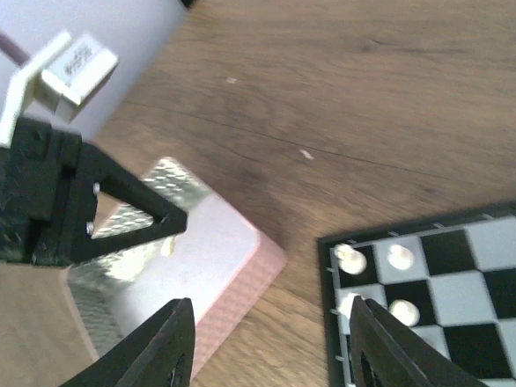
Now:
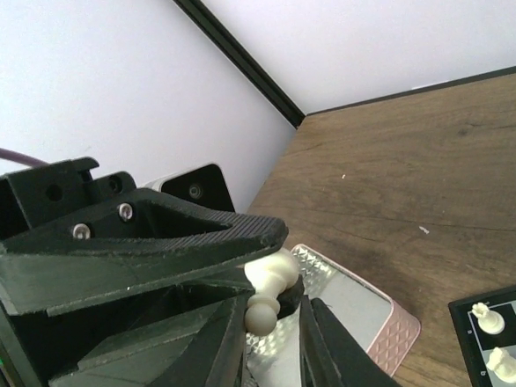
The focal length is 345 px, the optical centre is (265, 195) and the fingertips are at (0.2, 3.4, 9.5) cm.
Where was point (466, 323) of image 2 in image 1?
[330, 260]
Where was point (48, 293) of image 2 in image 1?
out of view
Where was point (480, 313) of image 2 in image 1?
[345, 256]
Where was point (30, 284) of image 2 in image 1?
out of view
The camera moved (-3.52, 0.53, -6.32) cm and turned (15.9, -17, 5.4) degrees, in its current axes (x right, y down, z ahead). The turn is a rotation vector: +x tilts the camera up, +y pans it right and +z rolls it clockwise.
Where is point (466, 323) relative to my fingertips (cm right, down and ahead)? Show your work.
Same point in image 1: (330, 260)
Lens distortion: small
With the camera's turn undone = (330, 260) rotated by (-15.9, 17, -5.4) degrees = (473, 369)
Disparity in y = 369 - 323 = 46 px
Pixels from centre = 369 - 195 = 174 px
Depth = (focal length * move down - pixels from centre * move ahead) / disparity = (345 * 0.53 - 174 * (-6.32)) / 46 = (182.85 - (-1099.68)) / 46 = 1282.53 / 46 = 27.9 cm
Right of the camera ~ 16.5 cm
Down from the camera ~ 10.5 cm
From the fingertips = (right, down, depth) - fingertips = (16.5, 10.5, 27.9) - (0.2, 3.4, 9.5) = (16.3, 7.1, 18.4) cm
Would closing now pinch that exact spot? no
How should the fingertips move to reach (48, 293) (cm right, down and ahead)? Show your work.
Same point in image 1: out of view, so can't triangulate
Estimated depth ~ 9.7 cm
Right of the camera = (x - centre x) * depth / focal length = (48 - 265) * 9.7 / 345 = -6.1 cm
Down from the camera = (y - centre y) * depth / focal length = (293 - 195) * 9.7 / 345 = 2.8 cm
From the fingertips = (right, down, depth) - fingertips = (-6.1, 2.8, 9.7) - (0.2, 3.4, 9.5) = (-6.3, -0.6, 0.2) cm
Would closing now pinch that exact spot? no
